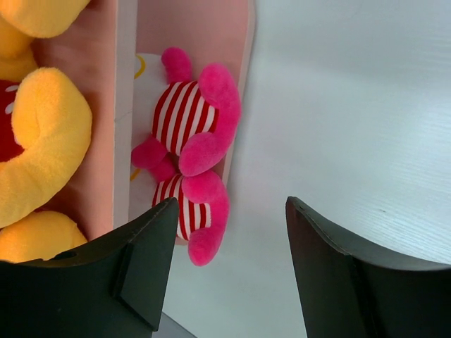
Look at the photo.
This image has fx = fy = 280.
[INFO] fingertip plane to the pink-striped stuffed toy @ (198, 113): 14.3 cm
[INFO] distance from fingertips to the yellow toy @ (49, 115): 11.0 cm
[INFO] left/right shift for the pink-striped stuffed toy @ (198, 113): left: 3.4 cm
